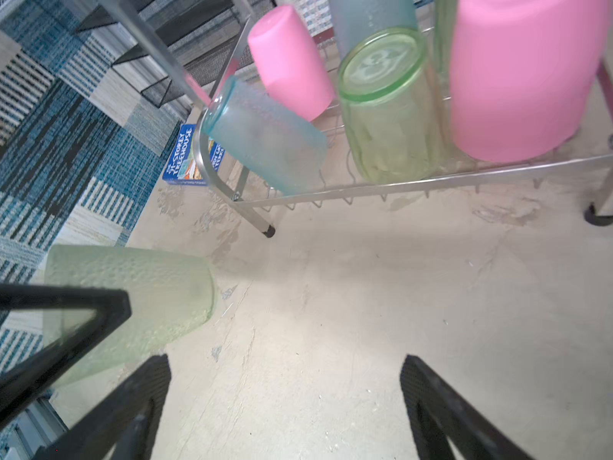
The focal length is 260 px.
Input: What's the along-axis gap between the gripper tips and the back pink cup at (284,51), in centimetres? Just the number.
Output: 26.5
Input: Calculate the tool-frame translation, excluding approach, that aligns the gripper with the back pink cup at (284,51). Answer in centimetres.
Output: 0.4 to the right; 12.0 up
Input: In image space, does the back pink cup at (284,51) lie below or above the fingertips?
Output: above
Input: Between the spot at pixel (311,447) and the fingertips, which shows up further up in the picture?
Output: the fingertips
